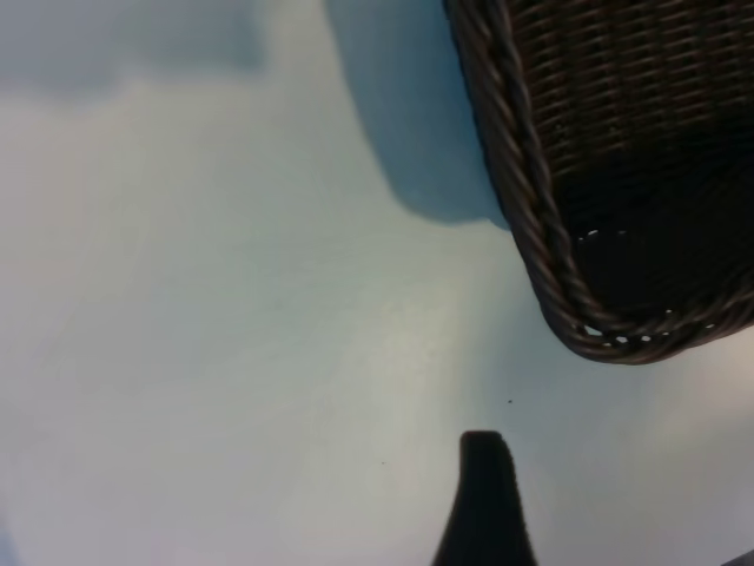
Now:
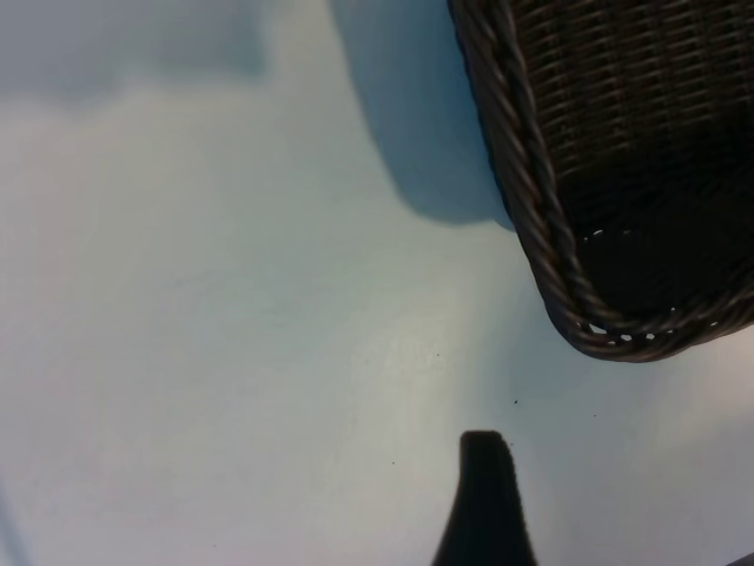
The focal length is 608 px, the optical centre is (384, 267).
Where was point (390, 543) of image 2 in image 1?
[383, 544]
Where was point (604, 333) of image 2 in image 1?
[600, 334]
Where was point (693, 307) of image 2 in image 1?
[688, 308]
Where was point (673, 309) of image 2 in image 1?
[669, 311]
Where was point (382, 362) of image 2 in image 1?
[375, 363]
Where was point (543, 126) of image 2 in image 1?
[538, 126]
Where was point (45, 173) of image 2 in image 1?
[33, 172]
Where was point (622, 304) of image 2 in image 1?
[617, 306]
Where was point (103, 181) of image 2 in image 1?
[92, 179]
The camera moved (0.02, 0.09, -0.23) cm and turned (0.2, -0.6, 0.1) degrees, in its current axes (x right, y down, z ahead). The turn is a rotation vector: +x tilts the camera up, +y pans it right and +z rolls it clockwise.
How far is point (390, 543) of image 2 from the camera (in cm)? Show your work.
Same point in image 1: (383, 544)
Lens distortion: small
With the camera's turn undone = (383, 544) rotated by (-0.2, 0.6, -0.1) degrees = (390, 547)
Shift in y = 547 - 543 = 4 px, too small to triangulate
Depth ≈ 30.4 cm
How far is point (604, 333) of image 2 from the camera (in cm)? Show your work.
Same point in image 1: (600, 334)
Lens distortion: small
With the camera's turn undone = (600, 334) rotated by (-0.2, 0.6, -0.1) degrees = (607, 336)
Shift in x = 607 - 604 = 3 px, too small to triangulate
Depth ≈ 20.5 cm
